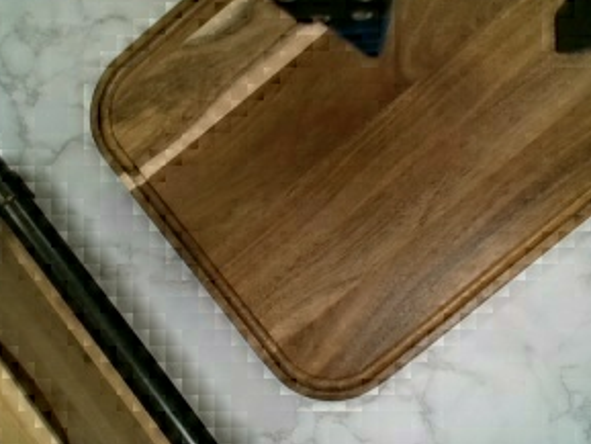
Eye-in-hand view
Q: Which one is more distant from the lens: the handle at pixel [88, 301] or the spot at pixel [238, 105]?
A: the spot at pixel [238, 105]
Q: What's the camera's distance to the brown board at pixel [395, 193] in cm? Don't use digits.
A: forty-five centimetres
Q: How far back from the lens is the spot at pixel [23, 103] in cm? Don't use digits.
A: fifty-one centimetres
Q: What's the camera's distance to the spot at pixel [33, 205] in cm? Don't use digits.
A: forty-three centimetres
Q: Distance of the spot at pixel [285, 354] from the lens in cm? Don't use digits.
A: forty-five centimetres
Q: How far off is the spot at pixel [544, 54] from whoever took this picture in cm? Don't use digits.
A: forty-three centimetres
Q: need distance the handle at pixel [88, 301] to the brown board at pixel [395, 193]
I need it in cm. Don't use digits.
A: twenty-one centimetres
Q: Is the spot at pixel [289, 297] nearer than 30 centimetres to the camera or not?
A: no
